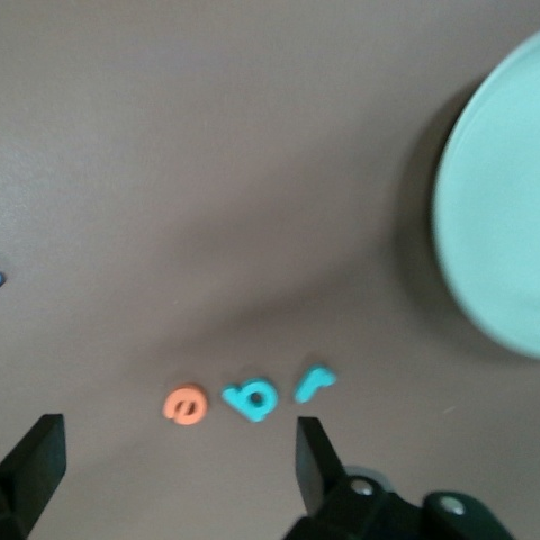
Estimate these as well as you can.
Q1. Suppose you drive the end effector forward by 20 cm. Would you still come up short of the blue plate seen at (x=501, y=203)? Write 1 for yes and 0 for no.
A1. 0

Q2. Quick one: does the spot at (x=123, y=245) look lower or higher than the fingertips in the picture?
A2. higher

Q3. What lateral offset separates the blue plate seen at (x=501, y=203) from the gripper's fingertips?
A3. right: 19.1 cm

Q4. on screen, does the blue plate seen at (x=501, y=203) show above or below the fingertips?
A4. above

